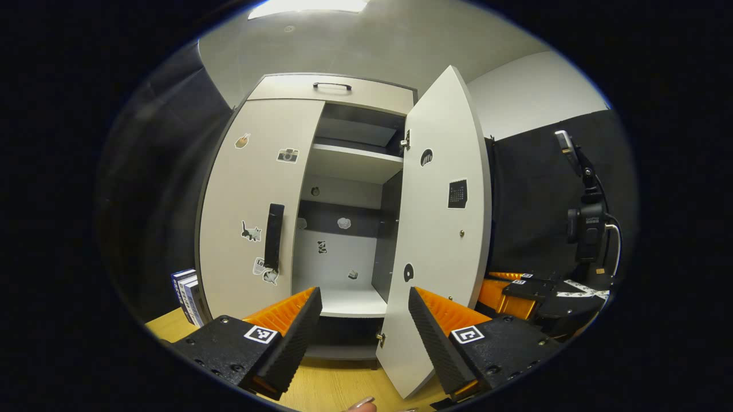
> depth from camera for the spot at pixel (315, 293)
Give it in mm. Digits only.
133
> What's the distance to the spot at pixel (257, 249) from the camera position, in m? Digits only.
0.334
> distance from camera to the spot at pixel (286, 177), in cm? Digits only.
36.4
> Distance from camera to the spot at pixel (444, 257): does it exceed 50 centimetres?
no
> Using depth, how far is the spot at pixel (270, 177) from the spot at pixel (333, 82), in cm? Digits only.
37.2
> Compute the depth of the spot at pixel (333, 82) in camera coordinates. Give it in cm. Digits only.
41.7
